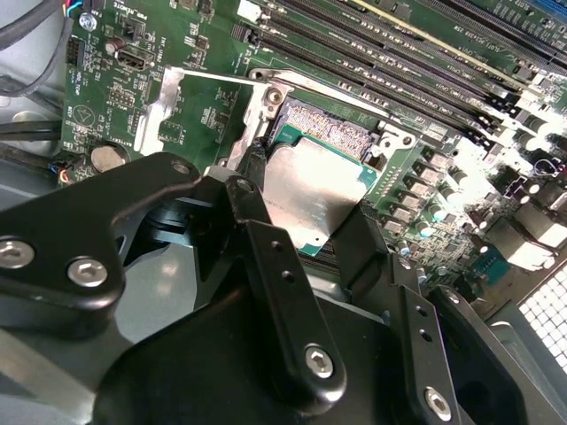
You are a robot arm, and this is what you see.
Q: camera to the spot at x=265, y=274 distance pls
[cm]
A: Estimated at 7.8cm.
Q: camera to the spot at x=192, y=193 distance pls
[cm]
A: Estimated at 10.6cm.
Q: camera to the spot at x=51, y=244 distance pls
[cm]
A: Estimated at 6.5cm.
Q: camera to the spot at x=72, y=137 distance pls
[cm]
A: Estimated at 20.7cm.
Q: camera to the spot at x=544, y=64 distance pls
[cm]
A: Estimated at 17.8cm.
